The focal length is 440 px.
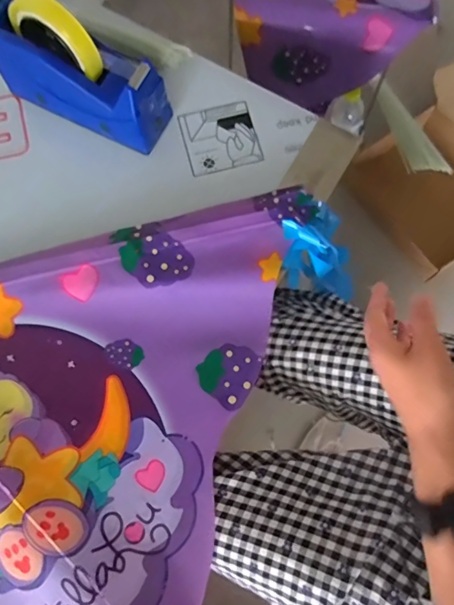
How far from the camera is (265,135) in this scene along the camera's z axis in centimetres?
58.9

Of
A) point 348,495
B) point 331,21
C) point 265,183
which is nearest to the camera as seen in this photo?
point 348,495

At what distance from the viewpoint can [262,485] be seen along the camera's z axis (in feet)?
1.534

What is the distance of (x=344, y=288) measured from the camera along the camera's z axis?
2.327 ft

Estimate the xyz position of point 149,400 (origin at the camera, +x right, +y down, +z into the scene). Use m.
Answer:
(-0.087, 0.111, 0.497)

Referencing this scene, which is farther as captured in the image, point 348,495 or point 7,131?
point 7,131

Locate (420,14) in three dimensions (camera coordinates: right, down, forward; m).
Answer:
(0.295, -0.437, 0.695)

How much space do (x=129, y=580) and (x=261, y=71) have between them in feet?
2.532

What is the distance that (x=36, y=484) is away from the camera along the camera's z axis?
461 mm

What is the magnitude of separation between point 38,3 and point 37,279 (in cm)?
28.5

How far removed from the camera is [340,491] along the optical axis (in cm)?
44.8

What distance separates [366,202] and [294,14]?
1.503 ft

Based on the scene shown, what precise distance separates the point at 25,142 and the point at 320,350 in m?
0.460

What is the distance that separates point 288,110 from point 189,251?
24.2 centimetres

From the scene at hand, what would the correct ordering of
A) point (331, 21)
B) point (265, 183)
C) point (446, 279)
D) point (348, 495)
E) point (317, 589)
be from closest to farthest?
point (317, 589) → point (348, 495) → point (265, 183) → point (331, 21) → point (446, 279)

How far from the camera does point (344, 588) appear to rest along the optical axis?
385mm

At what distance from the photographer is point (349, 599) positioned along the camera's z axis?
0.383 meters

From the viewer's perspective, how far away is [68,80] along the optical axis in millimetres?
523

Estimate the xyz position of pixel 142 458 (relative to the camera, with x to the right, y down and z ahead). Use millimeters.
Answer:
(-92, 171, 477)

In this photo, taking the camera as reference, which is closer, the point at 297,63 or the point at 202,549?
the point at 202,549

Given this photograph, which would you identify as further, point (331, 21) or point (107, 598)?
point (331, 21)

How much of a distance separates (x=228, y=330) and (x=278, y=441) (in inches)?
19.36

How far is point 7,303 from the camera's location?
51.7 centimetres
